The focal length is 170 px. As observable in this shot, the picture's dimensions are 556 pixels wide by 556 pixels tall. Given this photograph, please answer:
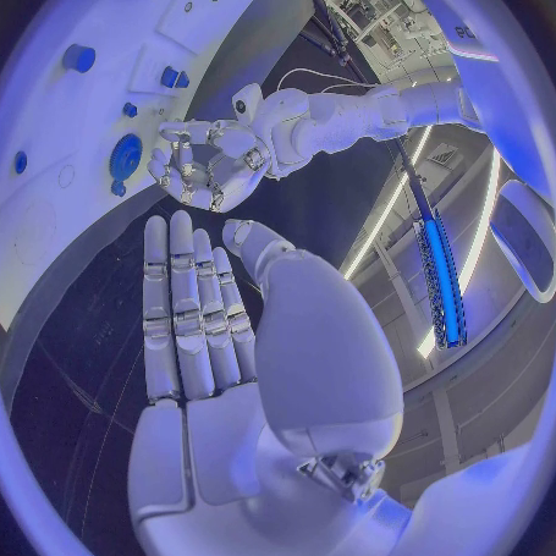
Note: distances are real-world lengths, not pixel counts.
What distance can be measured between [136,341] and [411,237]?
319.4 cm

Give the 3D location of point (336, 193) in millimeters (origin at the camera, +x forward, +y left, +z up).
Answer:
(1017, -395, 453)

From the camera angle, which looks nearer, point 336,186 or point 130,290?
point 130,290

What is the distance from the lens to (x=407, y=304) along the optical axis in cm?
154.0

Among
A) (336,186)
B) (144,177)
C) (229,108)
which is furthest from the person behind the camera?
(336,186)

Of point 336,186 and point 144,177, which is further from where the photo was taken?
point 336,186

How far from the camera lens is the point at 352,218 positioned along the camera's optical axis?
3.627 feet

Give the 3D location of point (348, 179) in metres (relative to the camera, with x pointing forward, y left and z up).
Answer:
(0.989, -0.482, 0.537)

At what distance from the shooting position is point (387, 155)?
96.5cm

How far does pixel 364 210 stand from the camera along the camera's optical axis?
110.2cm

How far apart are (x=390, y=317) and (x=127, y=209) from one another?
2.661 metres

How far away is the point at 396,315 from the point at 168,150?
102.80 inches

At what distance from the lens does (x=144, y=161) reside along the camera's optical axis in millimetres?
216

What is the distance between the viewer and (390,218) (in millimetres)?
2577

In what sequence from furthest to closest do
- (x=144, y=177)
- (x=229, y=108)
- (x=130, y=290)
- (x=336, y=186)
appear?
1. (x=336, y=186)
2. (x=130, y=290)
3. (x=229, y=108)
4. (x=144, y=177)

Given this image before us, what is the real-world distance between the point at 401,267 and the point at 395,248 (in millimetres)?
364

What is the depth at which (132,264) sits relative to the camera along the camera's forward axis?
650 mm

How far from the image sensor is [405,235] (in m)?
2.198

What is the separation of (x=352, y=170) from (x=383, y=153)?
317 millimetres

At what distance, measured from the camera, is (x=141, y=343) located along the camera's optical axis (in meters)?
0.565

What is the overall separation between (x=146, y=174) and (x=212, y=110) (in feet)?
0.732

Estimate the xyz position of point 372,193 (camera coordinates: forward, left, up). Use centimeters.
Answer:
(106.3, -70.4, 50.5)
